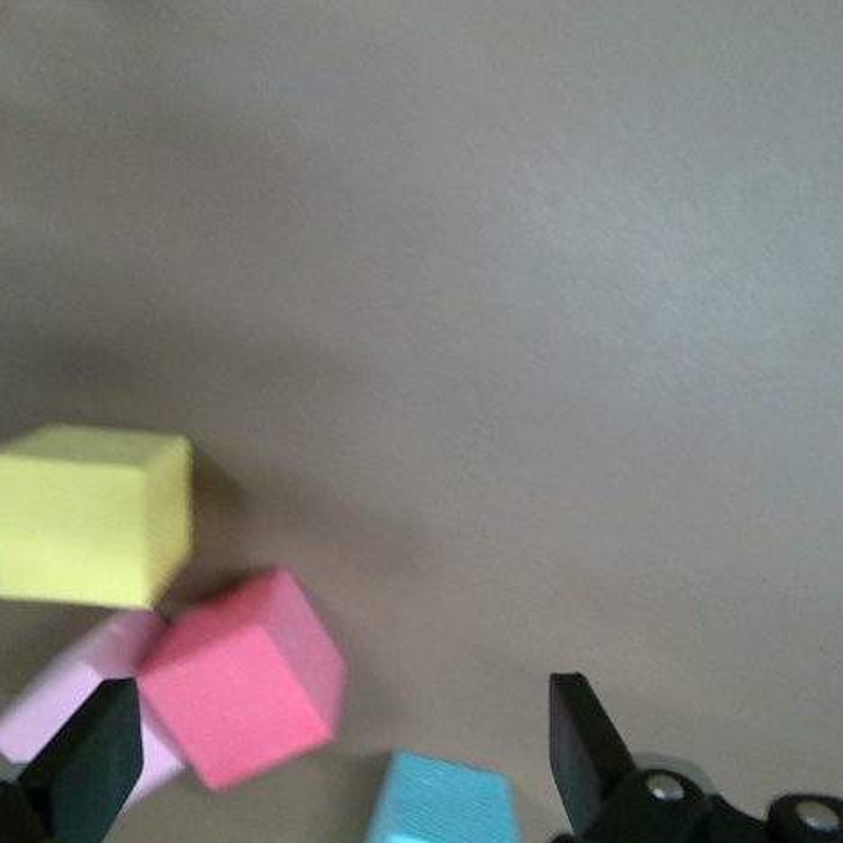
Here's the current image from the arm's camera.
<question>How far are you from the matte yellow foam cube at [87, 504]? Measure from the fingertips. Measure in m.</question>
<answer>0.156 m</answer>
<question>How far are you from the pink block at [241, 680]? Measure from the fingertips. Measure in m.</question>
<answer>0.140 m</answer>
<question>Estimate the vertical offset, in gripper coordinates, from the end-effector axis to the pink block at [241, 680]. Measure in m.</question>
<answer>down 0.057 m</answer>
